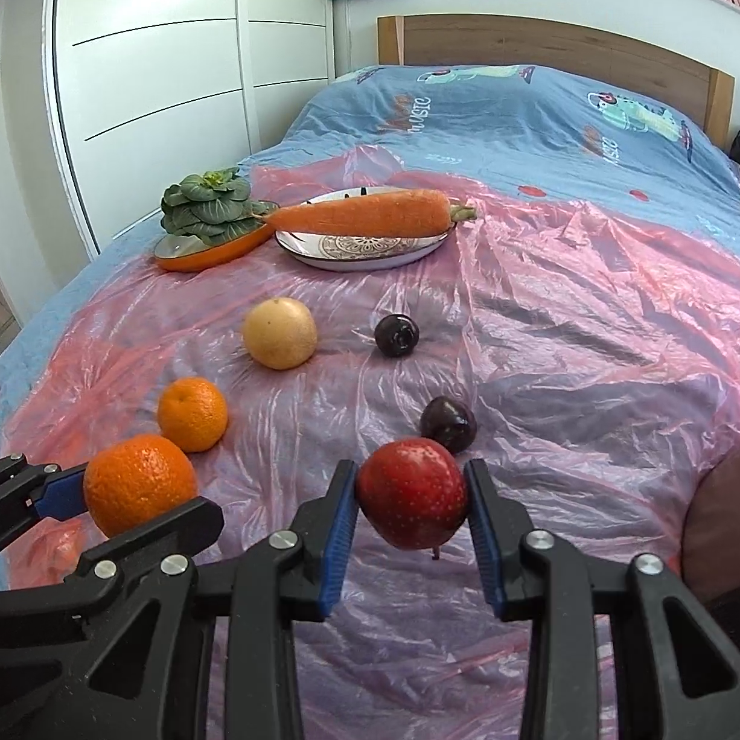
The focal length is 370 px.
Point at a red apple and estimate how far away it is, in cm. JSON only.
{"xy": [409, 489], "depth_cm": 9.7}
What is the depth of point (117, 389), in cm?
21.3
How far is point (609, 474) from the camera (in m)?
0.17
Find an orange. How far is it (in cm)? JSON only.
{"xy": [191, 413], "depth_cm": 18.0}
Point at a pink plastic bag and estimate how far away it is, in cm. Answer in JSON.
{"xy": [614, 353], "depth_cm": 21.5}
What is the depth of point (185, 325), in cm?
26.4
